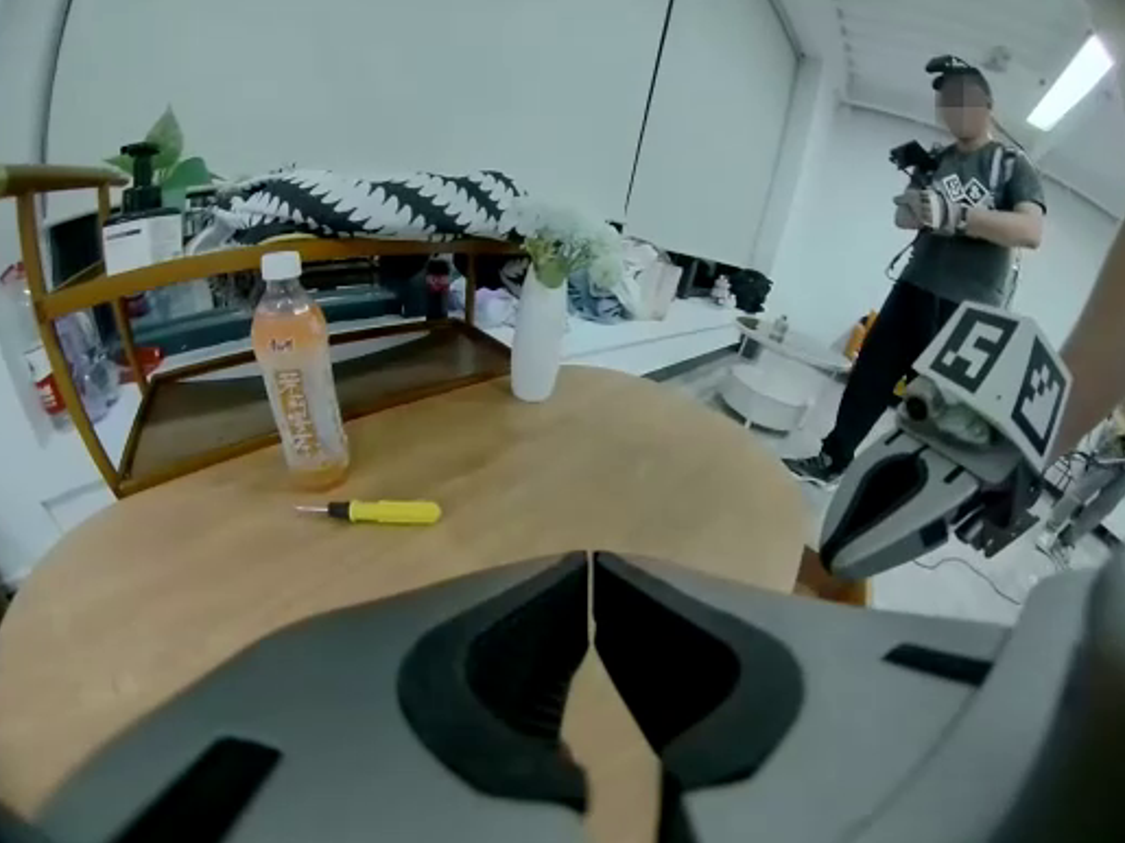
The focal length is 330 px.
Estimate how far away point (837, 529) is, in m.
0.179
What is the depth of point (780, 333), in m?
1.449
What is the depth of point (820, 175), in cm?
254.5
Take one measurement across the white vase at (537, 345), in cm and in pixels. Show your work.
True size ≈ 17.2 cm
Endpoints: (530, 401), (545, 286)
Size in pixels = √((545 − 530)² + (401 − 286)²) = 116 px
